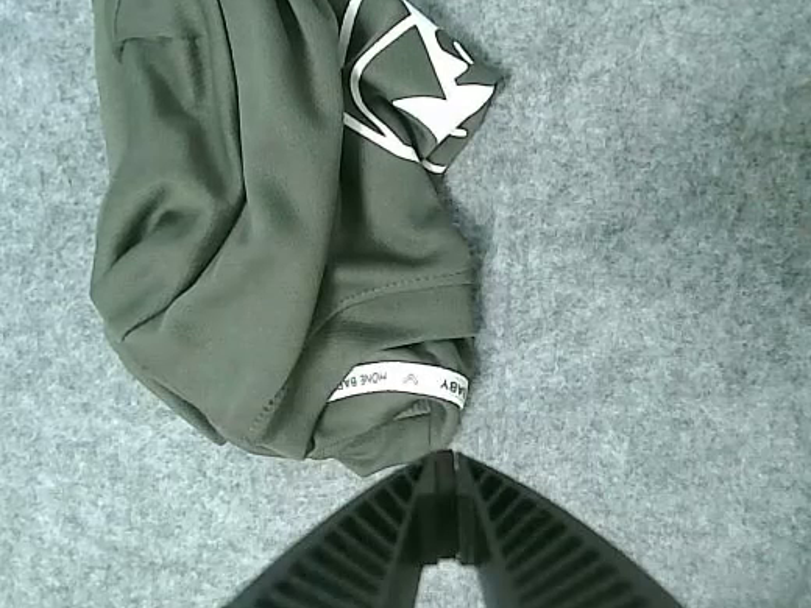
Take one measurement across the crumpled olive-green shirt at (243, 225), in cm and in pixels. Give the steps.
Physical size ≈ 11.3 cm
Endpoints: (99, 225), (457, 225)
Apparent size = 457 − 99 = 358 px
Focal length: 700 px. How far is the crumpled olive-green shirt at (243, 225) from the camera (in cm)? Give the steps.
Distance = focal length × physical size ÷ apparent size = 700 × 11.3 ÷ 358 = 22.1 cm
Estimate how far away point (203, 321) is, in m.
0.22
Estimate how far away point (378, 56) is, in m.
0.22
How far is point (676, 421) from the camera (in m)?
0.24
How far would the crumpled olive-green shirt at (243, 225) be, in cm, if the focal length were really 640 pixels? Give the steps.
Distance = focal length × physical size ÷ apparent size = 640 × 11.3 ÷ 358 = 20.2 cm
